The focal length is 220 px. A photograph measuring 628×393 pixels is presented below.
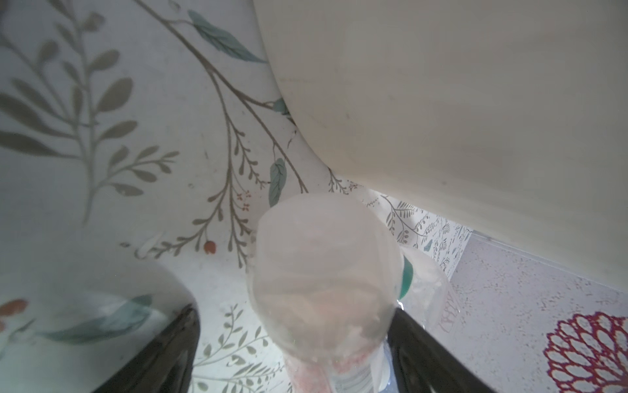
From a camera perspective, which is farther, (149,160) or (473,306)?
(473,306)

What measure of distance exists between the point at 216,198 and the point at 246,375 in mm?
107

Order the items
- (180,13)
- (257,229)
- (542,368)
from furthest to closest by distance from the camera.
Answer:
(542,368) > (257,229) > (180,13)

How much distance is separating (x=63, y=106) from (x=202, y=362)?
111 mm

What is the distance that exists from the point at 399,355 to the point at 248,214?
83mm

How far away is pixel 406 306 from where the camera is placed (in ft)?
0.490

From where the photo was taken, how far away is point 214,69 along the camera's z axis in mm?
78

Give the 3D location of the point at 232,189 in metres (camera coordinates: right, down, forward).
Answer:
(-0.027, -0.002, 0.094)

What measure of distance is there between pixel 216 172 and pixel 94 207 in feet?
0.125

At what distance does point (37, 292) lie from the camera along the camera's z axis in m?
0.063

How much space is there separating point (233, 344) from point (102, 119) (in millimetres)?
112

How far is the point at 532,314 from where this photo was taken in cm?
46.1

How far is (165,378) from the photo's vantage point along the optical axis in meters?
0.075

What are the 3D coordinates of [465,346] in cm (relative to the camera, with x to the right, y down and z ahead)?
(37.6, 31.1, 48.2)

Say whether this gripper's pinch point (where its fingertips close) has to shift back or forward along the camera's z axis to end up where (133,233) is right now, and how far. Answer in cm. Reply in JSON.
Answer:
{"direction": "back", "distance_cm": 1.9}

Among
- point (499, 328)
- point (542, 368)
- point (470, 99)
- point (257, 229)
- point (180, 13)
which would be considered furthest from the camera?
point (499, 328)

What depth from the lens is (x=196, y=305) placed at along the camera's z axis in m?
0.097

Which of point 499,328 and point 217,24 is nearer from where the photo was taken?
point 217,24

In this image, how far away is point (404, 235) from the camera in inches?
9.66

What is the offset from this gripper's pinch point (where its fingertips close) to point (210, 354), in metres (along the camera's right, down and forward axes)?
(-0.041, 0.023, 0.015)

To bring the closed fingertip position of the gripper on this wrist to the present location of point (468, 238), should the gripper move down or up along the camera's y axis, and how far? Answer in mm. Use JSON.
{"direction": "down", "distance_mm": 49}

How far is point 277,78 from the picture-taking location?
0.298 feet

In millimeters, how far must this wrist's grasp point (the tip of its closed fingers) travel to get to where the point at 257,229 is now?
42

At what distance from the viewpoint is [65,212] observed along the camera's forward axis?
63mm

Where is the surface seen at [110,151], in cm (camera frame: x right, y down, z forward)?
(-5.5, -1.2, 6.6)

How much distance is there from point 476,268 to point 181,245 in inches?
27.51

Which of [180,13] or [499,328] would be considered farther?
[499,328]
